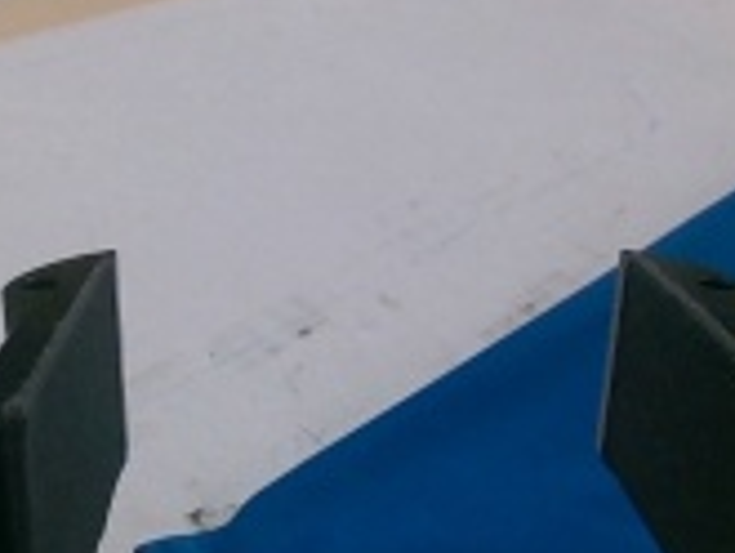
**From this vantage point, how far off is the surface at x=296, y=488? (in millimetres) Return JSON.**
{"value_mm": 240}

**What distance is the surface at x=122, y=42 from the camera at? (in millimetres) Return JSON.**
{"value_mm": 417}

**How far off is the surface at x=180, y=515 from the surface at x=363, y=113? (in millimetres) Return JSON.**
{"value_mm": 212}

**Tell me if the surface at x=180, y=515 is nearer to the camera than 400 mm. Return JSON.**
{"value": true}

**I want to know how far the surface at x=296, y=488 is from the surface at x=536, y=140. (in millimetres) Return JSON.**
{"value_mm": 214}

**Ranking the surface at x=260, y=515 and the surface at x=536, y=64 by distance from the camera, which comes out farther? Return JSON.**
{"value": "surface at x=536, y=64"}

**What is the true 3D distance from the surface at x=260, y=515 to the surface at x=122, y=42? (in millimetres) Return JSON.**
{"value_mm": 259}

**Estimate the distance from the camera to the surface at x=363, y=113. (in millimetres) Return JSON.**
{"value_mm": 400}

